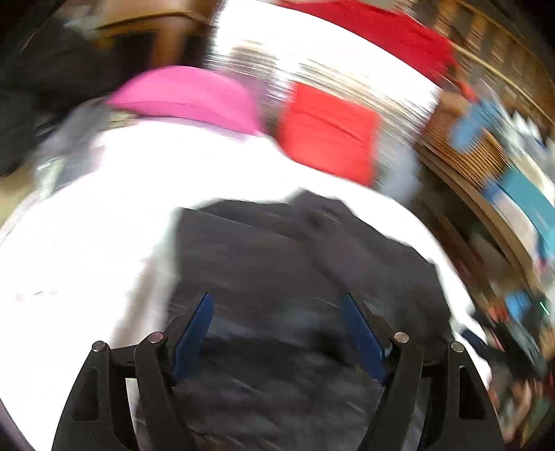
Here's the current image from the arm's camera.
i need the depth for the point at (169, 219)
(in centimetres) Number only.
36.0
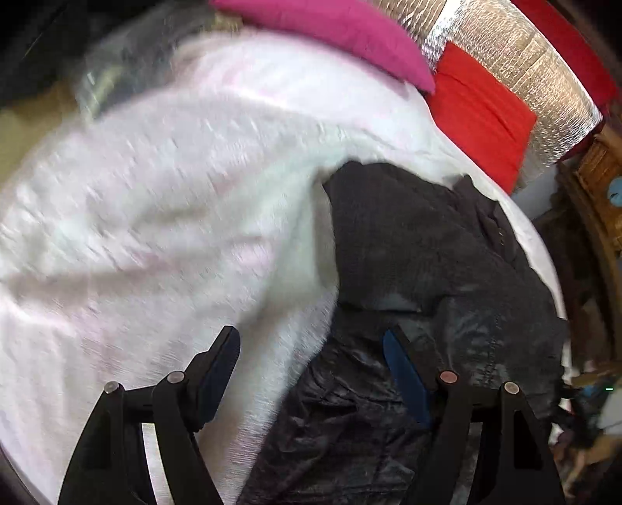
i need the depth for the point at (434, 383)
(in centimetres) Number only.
6.9
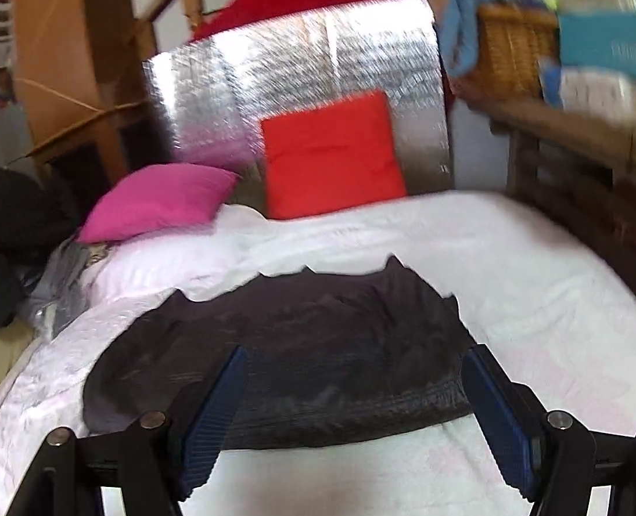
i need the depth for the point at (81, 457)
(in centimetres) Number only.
6.6
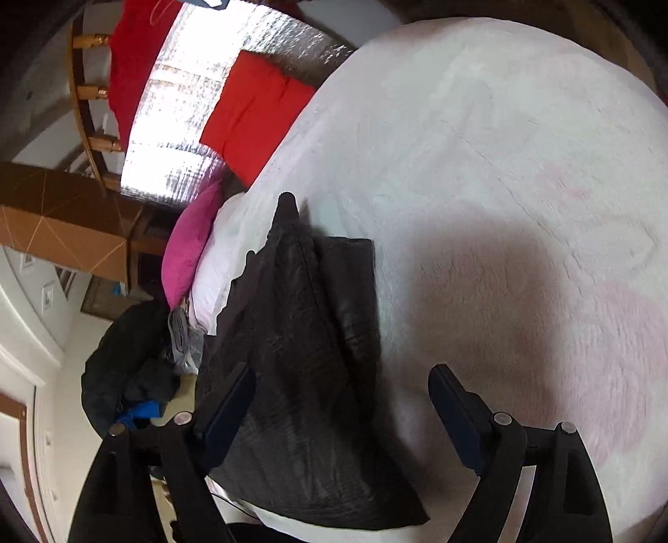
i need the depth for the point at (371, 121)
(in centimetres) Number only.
26.3
